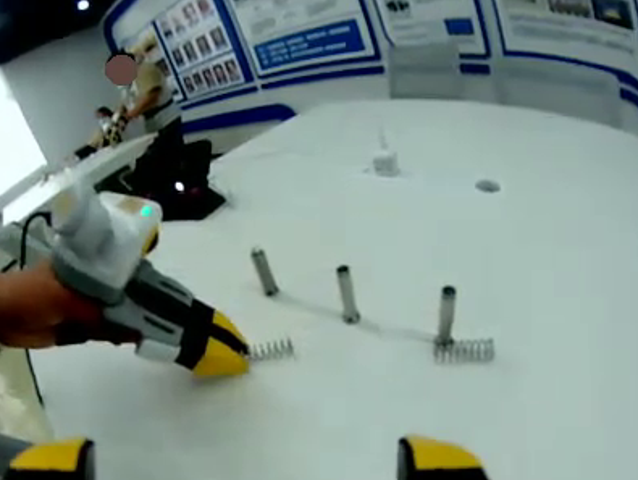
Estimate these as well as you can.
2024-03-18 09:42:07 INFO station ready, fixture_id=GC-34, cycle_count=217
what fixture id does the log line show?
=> it's GC-34
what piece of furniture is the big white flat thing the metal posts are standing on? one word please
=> table
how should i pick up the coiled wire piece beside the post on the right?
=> pinch it gently so it doesn't bend
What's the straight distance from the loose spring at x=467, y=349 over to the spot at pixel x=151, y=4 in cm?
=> 402.0 cm
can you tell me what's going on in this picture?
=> someone is using a hand-held gripper with yellow tips to take hold of a metal spring on a white surface. three metal posts stand nearby, and another spring lies by the one on the right. in the background there are people and a wall of blue and white display panels.
